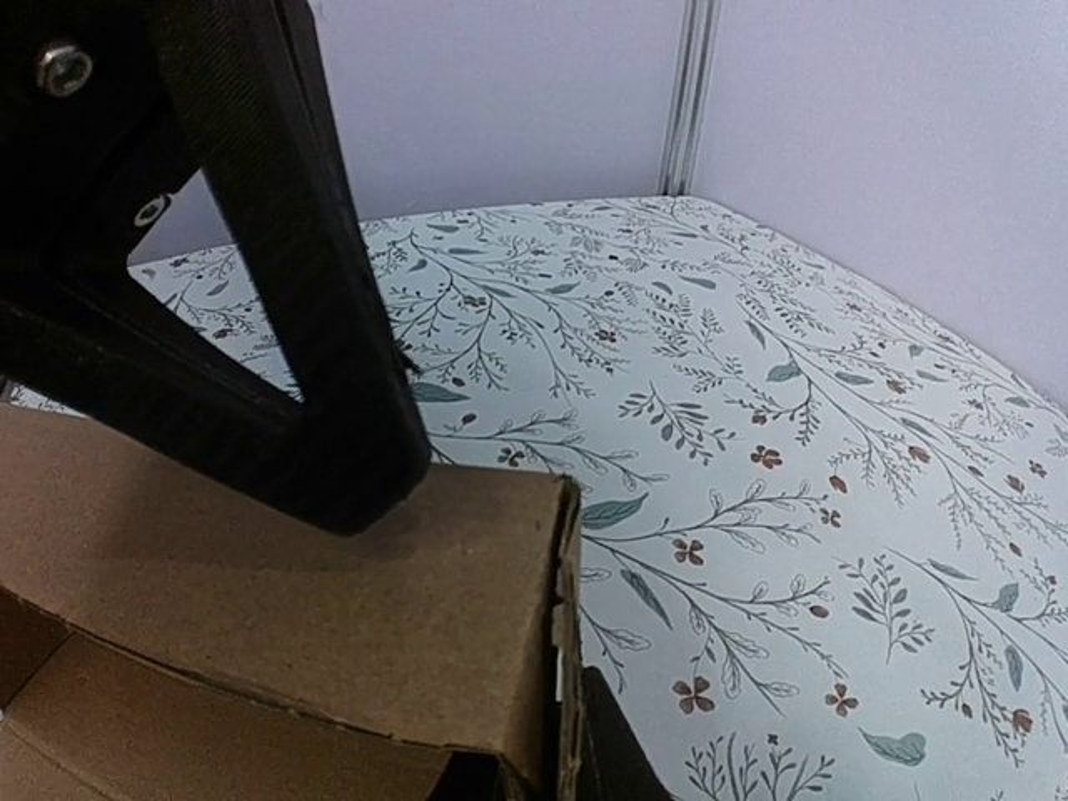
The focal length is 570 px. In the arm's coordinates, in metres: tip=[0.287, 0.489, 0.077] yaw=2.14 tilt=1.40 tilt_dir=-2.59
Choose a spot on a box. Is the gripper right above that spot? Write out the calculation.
Box: at (202, 646)
Where the gripper would land: (543, 689)
Error right in the image ~ -0.042 m
Error up in the image ~ -0.019 m, after correcting for the viewing angle (in raw pixels, the point is above the landing spot)
Image right, in the arm's axes = (cos(yaw), sin(yaw)) = (cos(2.14), sin(2.14)) = (-0.539, 0.842)
Image up, in the arm's axes = (-sin(yaw), cos(yaw)) = (-0.842, -0.539)
Move = error right * image right + error up * image up = -0.042 * (-0.539, 0.842) + (-0.019) * (-0.842, -0.539) = (0.039, -0.025) m
New position = tip + move = (0.287, 0.489) + (0.039, -0.025) = (0.326, 0.464) m
Length of the move = sqrt(0.039**2 + (-0.025)**2) = 0.046 m
Lined up (within 0.02 m)? 0.046 >= 0.02, so no
